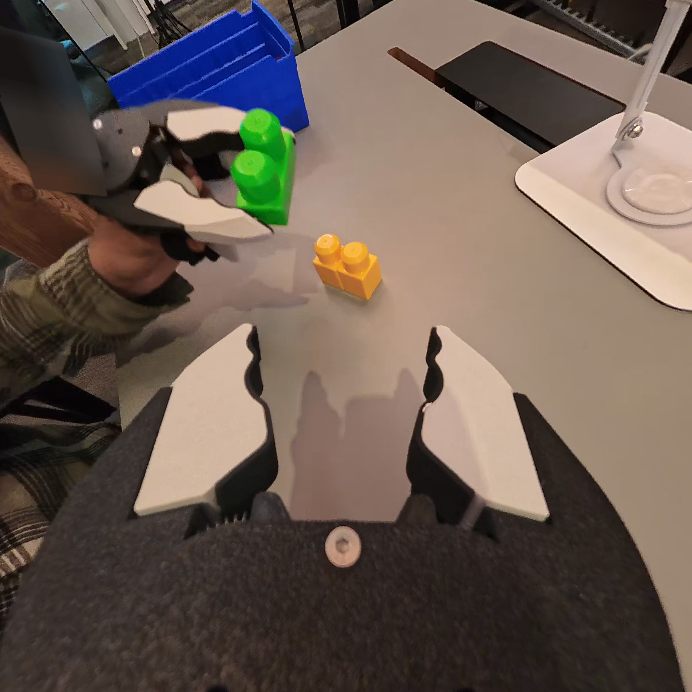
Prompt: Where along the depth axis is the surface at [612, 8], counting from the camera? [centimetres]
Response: Around 152.1 cm.

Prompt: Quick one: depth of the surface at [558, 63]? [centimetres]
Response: It's roughly 39.6 cm from the lens.

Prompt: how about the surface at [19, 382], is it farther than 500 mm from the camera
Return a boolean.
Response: False

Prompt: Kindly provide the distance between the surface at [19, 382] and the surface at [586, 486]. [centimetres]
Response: 44.9 cm

